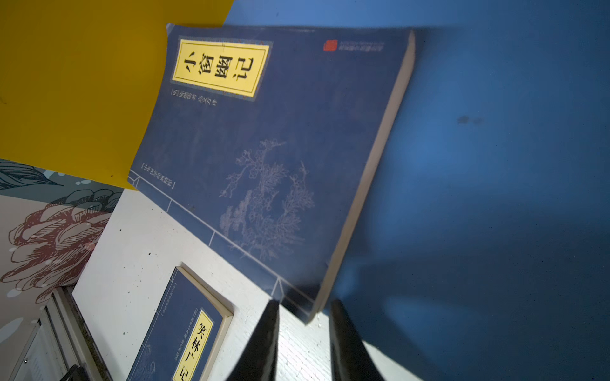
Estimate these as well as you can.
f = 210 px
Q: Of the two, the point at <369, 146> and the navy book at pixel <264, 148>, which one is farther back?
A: navy book at pixel <264, 148>
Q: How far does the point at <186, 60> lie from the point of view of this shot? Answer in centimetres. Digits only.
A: 16.6
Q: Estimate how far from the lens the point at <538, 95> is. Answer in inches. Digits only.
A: 3.6
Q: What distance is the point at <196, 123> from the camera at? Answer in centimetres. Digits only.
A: 15.1
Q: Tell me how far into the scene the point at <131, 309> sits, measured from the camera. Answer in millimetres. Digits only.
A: 376
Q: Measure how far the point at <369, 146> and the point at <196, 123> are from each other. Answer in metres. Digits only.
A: 0.122
